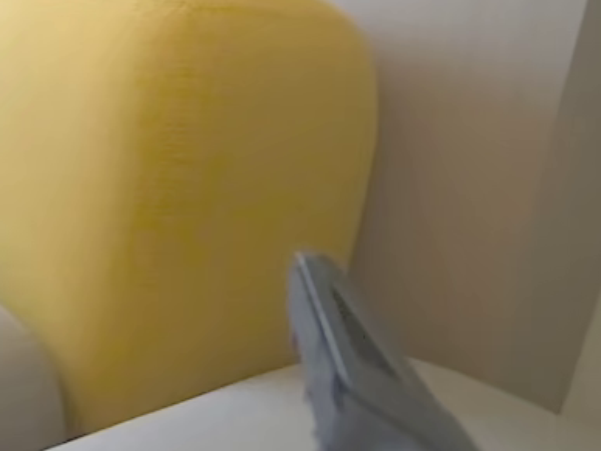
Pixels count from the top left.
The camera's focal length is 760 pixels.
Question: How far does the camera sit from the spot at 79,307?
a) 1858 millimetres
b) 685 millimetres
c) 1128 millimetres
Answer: b) 685 millimetres

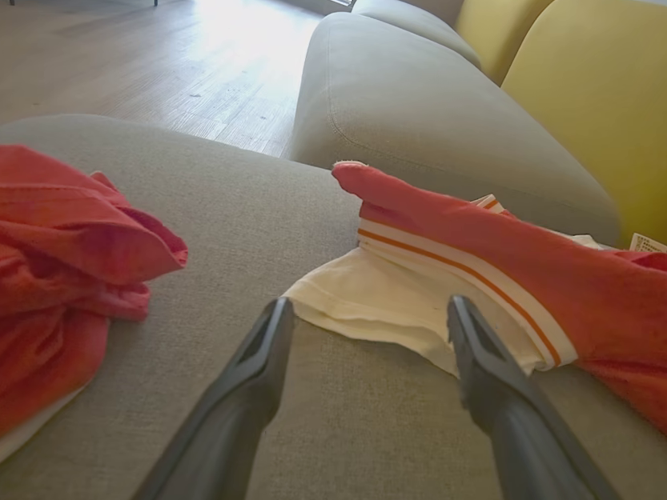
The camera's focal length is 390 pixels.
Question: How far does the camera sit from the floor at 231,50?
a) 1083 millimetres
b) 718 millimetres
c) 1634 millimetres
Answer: c) 1634 millimetres

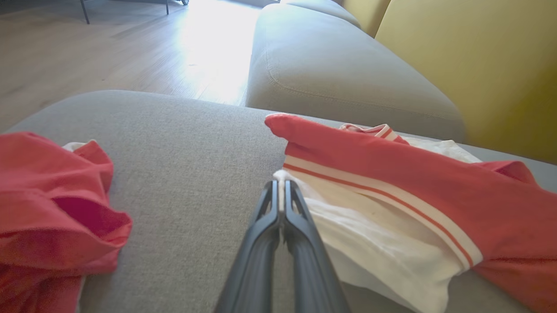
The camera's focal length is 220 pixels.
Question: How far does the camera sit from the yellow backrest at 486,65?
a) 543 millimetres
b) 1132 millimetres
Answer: a) 543 millimetres

